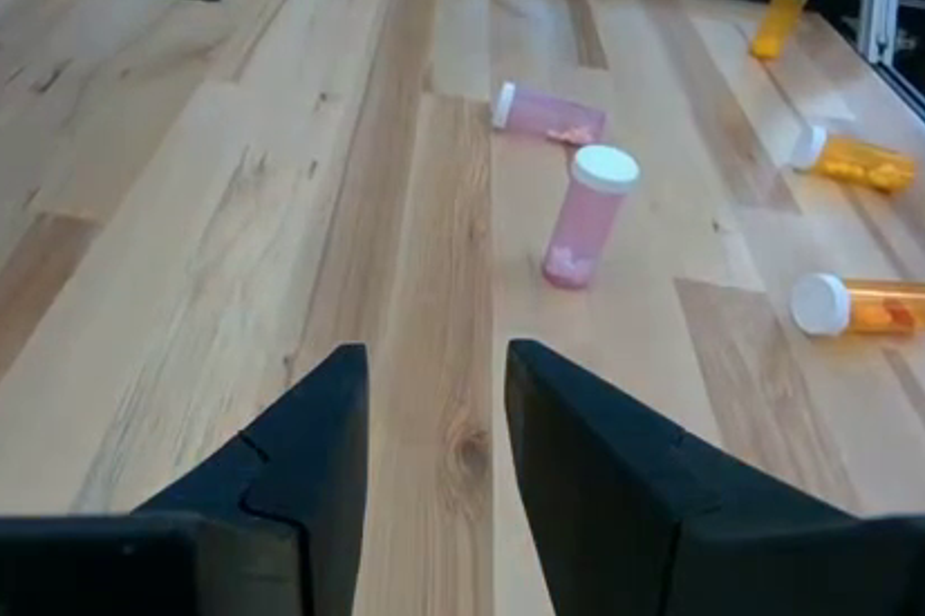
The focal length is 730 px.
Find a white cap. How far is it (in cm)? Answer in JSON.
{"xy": [818, 294], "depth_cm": 32.0}
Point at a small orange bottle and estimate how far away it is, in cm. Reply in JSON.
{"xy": [827, 153], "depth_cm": 43.5}
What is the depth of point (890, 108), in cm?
53.5
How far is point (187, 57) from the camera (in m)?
0.458
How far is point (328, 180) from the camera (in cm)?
37.3
